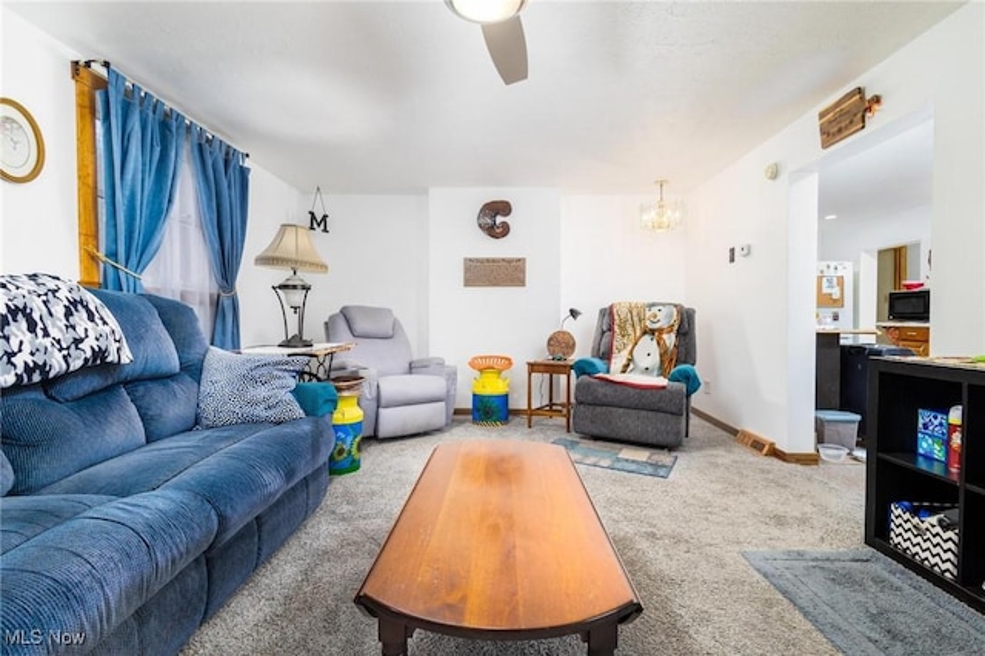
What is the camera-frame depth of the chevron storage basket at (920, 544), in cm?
160.4
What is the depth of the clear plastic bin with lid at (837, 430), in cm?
307.4
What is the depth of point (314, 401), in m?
2.031
